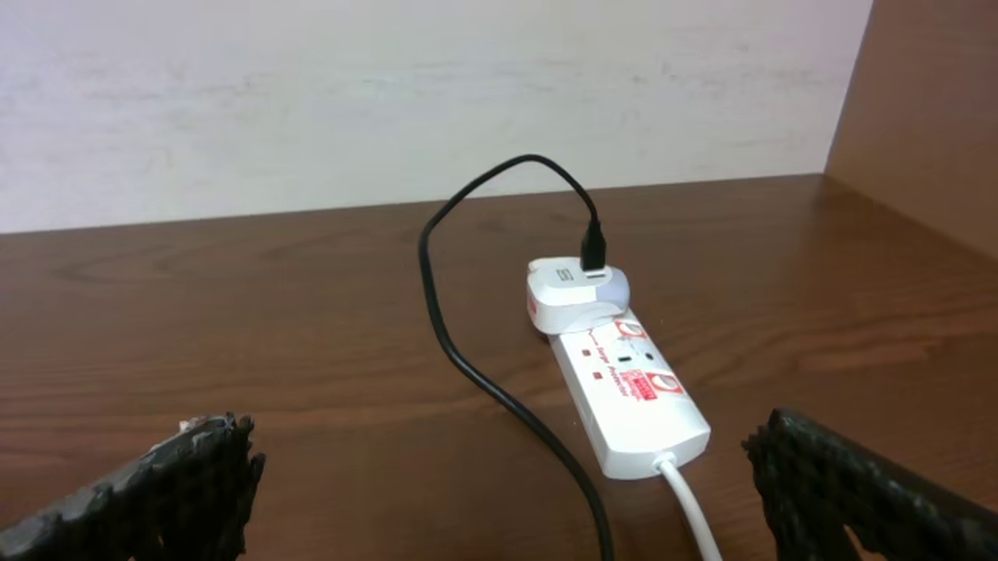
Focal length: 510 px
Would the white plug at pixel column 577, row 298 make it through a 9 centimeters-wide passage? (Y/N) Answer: Y
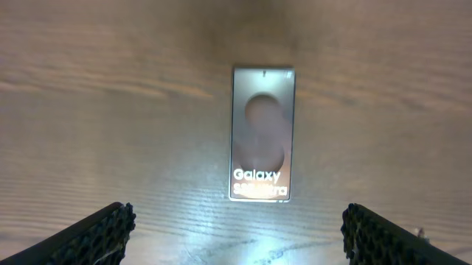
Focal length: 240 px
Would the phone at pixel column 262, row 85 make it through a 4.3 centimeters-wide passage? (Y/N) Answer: N
